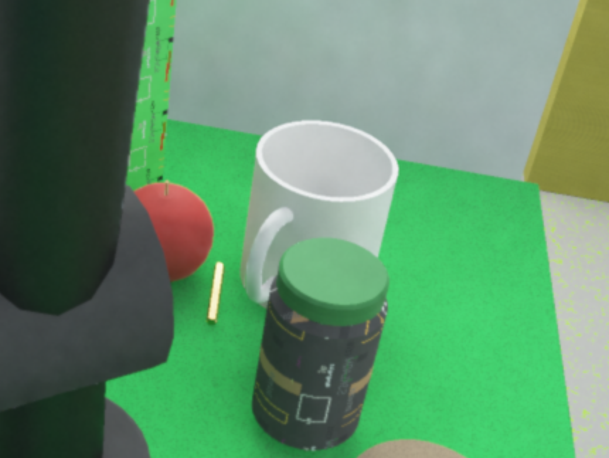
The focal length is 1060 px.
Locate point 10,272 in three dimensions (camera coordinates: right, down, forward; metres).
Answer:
(-0.116, 0.017, 0.412)

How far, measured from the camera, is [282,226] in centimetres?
66.8

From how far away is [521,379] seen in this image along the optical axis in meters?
0.692

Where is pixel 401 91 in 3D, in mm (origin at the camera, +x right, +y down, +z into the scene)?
(88, -126, 974)

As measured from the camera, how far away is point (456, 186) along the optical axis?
0.864 meters

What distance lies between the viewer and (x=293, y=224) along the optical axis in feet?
2.175

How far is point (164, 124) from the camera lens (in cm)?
77.9

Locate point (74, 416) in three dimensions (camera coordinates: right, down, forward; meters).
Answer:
(-0.106, 0.086, 0.483)

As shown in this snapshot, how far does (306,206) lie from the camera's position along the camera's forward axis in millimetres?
652

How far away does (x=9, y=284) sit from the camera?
1.368ft

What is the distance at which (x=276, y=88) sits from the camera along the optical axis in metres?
0.985

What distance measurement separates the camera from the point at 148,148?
0.779m
